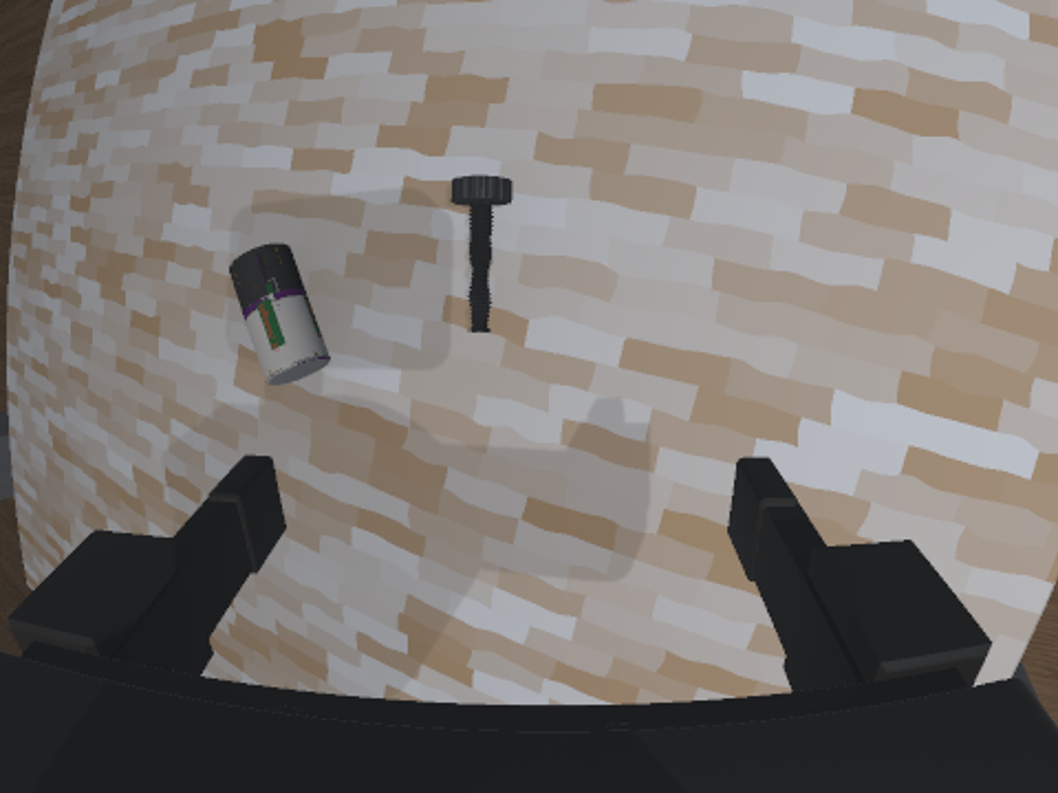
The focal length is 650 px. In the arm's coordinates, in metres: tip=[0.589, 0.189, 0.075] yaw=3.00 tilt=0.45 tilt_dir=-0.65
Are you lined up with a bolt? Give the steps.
Bolt: at (481, 239)
Spot straight below the gripper: (659, 404)
Offset right in the picture: about -0.066 m
Offset up in the picture: about 0.062 m
Picture right, in the arm's axes = (cos(yaw), sin(yaw)) = (cos(3.00), sin(3.00)) = (-0.990, 0.141)
Picture up, in the arm's axes = (-sin(yaw), cos(yaw)) = (-0.141, -0.990)
Move = offset right * picture right + offset up * picture up = -0.066 * (-0.990, 0.141) + 0.062 * (-0.141, -0.990) = (0.057, -0.071) m
New position = tip + move = (0.589, 0.189) + (0.057, -0.071) = (0.646, 0.118) m
Length of the move = sqrt(0.057^2 + (-0.071)^2) = 0.091 m
Lined up (within 0.02 m)? 0.091 >= 0.02, so no
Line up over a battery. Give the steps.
Battery: at (278, 313)
Spot straight below the gripper: (659, 404)
Offset right in the picture: about -0.167 m
Offset up in the picture: about 0.035 m
Picture right, in the arm's axes = (cos(yaw), sin(yaw)) = (cos(3.00), sin(3.00)) = (-0.990, 0.141)
Picture up, in the arm's axes = (-sin(yaw), cos(yaw)) = (-0.141, -0.990)
Move = offset right * picture right + offset up * picture up = -0.167 * (-0.990, 0.141) + 0.035 * (-0.141, -0.990) = (0.160, -0.058) m
New position = tip + move = (0.589, 0.189) + (0.160, -0.058) = (0.749, 0.131) m
Length of the move = sqrt(0.160^2 + (-0.058)^2) = 0.170 m
Lined up before the move (within 0.02 m)? 0.170 >= 0.02, so no
